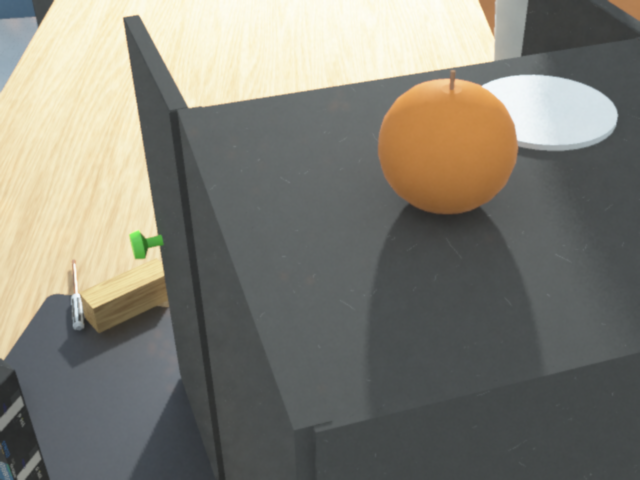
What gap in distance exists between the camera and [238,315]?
47.4 centimetres

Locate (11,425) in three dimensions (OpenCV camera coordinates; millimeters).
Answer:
(-256, 154, 729)

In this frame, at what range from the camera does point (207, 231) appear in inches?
21.56

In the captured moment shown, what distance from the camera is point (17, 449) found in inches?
29.29

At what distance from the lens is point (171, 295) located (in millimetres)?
853

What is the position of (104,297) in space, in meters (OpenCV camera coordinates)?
(-0.249, 0.066, 1.014)

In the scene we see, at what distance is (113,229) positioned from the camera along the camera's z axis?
1.189 meters

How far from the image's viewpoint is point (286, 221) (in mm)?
483

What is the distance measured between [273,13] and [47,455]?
113.1cm

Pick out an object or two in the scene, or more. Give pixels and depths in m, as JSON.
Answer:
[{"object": "coaster", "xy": [555, 111], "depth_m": 0.568}]

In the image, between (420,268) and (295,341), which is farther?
(420,268)

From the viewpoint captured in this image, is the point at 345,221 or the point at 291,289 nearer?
the point at 291,289

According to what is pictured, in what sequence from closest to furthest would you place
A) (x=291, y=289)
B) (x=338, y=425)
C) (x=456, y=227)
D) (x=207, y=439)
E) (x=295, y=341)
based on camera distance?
(x=338, y=425) → (x=295, y=341) → (x=291, y=289) → (x=456, y=227) → (x=207, y=439)

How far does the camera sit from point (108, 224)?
1.199m

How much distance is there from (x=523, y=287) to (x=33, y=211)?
940 mm

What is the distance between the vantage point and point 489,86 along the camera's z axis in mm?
597

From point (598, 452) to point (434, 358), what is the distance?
4.24 inches

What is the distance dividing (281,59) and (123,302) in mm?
721
